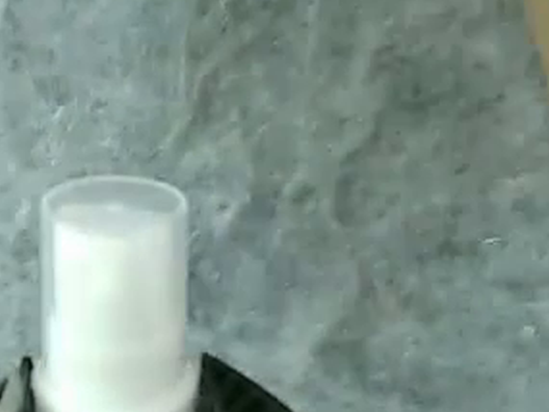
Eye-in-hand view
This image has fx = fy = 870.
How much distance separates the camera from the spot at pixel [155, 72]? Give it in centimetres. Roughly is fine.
20cm
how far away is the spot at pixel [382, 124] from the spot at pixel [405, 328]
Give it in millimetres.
50mm
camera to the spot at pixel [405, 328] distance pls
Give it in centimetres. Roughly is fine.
22cm
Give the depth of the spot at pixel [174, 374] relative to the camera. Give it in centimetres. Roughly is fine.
12cm
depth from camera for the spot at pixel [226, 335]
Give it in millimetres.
212mm
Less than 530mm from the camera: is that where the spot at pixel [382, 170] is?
Yes
